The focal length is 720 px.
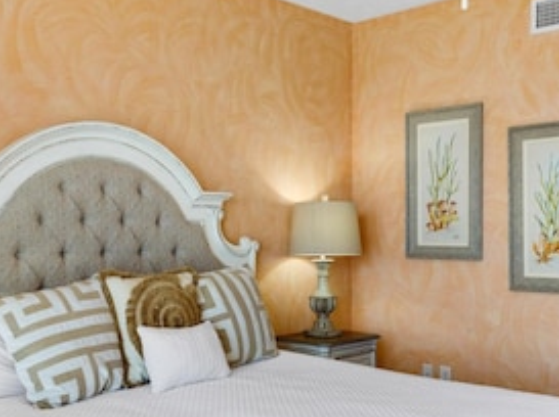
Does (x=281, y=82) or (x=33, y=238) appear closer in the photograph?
(x=33, y=238)

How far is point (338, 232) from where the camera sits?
3.96 m

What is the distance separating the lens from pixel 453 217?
415 cm

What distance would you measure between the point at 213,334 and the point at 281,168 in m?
1.54

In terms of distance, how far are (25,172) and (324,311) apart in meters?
1.90

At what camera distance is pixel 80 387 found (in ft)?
7.94

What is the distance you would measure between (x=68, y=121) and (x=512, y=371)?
8.56 feet

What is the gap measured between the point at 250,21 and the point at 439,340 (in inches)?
82.6

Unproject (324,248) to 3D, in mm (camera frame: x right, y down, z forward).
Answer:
(239, 221, 3916)

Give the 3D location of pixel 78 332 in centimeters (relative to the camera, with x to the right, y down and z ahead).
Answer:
(-72, 44, 252)

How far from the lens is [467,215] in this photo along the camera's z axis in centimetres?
409

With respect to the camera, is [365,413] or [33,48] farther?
[33,48]

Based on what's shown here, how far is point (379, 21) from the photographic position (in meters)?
4.51

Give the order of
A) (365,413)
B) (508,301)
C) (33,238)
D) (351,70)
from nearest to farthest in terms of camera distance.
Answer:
(365,413)
(33,238)
(508,301)
(351,70)

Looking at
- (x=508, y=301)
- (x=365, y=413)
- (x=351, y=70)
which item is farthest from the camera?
(x=351, y=70)

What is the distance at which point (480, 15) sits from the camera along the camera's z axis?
13.3ft

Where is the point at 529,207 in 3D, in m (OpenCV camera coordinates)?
(1.31, 0.00, 3.86)

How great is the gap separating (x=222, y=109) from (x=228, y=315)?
1272mm

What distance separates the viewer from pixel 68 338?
2.49 m

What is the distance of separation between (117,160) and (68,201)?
0.33 meters

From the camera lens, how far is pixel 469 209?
13.4 ft

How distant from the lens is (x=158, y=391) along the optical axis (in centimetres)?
255

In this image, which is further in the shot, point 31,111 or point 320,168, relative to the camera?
point 320,168
